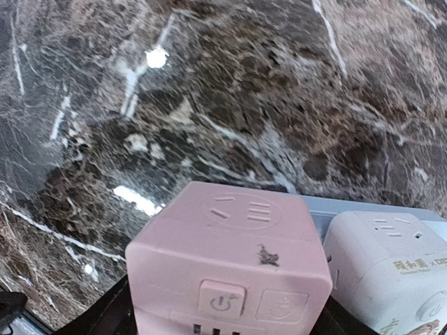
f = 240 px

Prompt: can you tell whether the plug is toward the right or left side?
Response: right

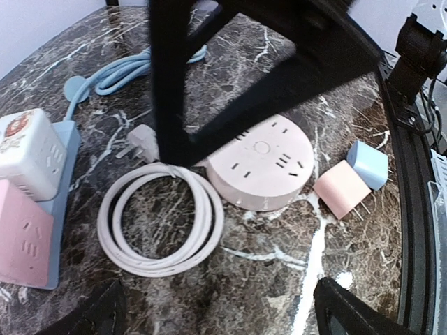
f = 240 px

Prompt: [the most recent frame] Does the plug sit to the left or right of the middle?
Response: left

